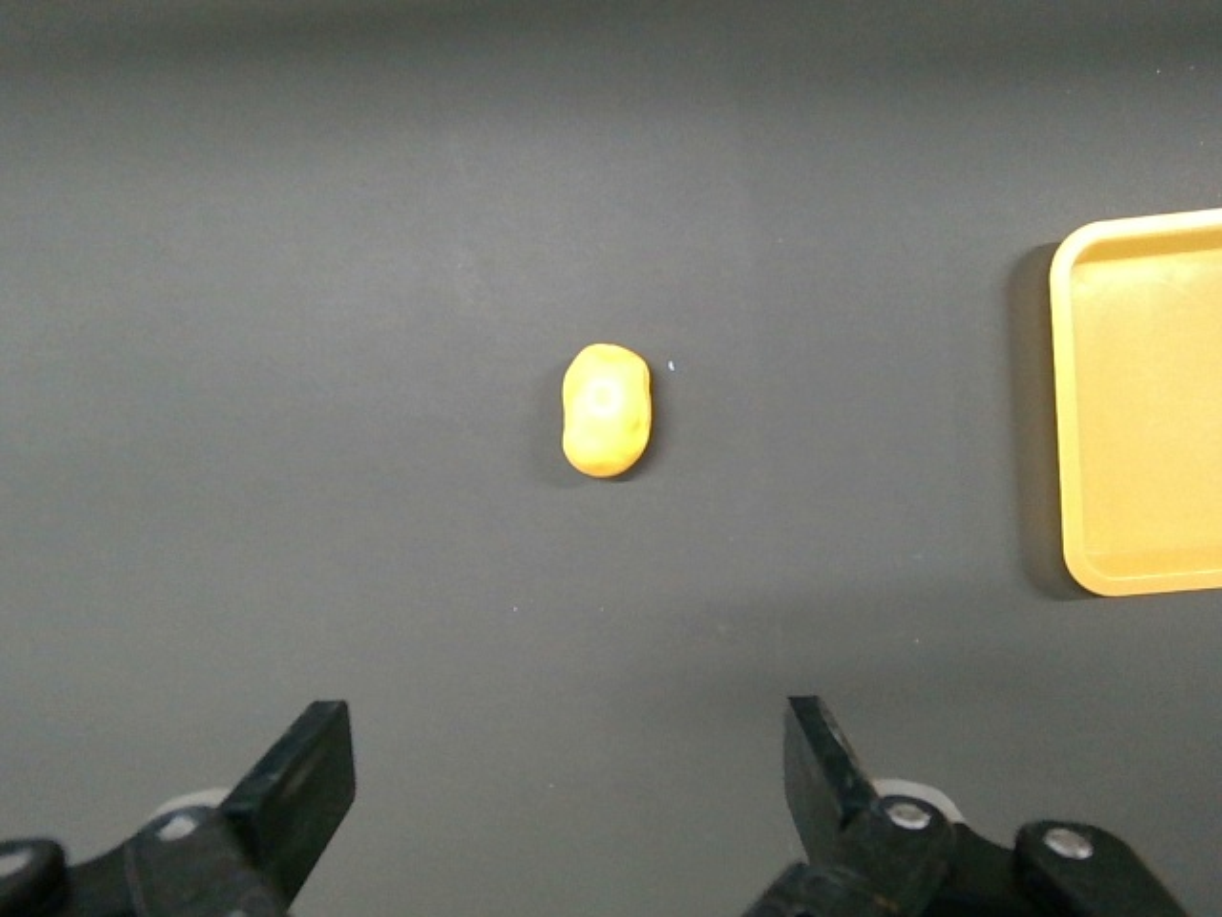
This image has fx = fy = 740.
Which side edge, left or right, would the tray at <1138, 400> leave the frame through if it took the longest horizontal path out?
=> left
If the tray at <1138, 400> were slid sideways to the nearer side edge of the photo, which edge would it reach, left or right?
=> right
